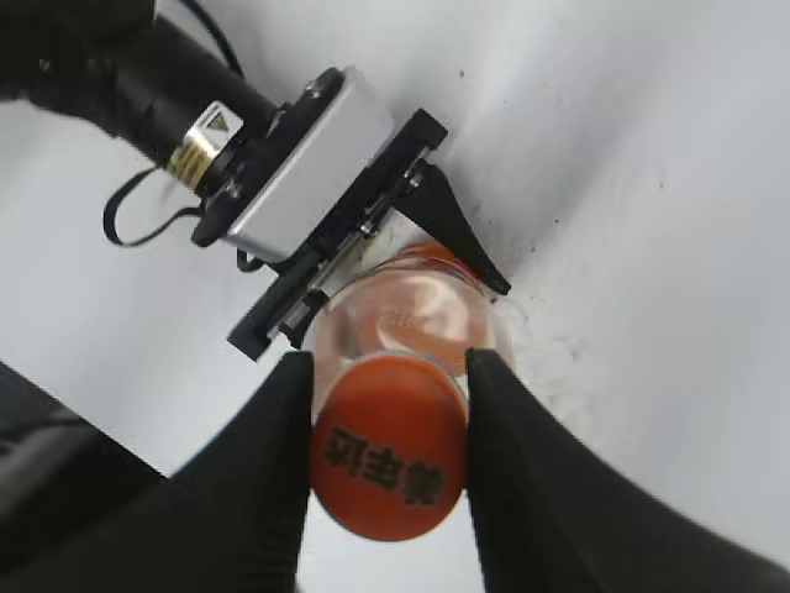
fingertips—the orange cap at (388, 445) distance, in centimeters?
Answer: 2.0 cm
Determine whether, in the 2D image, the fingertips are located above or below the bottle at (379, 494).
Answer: above
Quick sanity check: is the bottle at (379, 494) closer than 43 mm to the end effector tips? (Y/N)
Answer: Y
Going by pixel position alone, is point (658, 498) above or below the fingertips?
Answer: below
